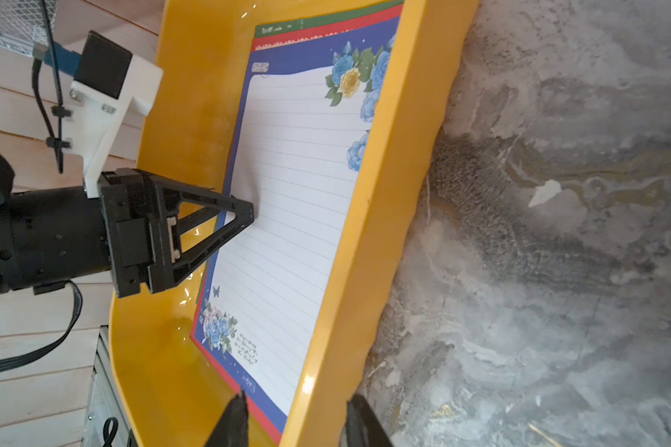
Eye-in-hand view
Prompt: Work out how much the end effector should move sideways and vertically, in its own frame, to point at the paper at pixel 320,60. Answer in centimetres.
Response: right: 1.2 cm, then up: 7.7 cm

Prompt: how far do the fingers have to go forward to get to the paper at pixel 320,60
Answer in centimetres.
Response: 19.4 cm

